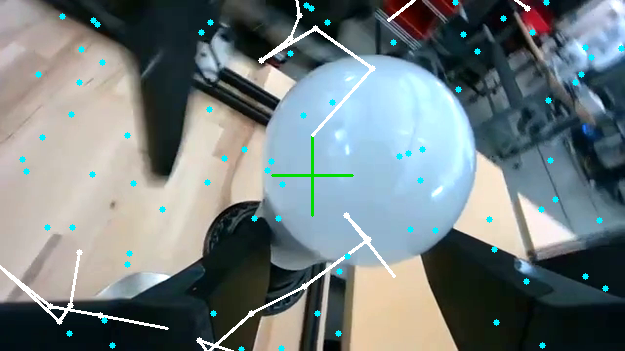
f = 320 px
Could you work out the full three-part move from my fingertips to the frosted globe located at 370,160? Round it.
Right 0cm; up 3cm; back 2cm
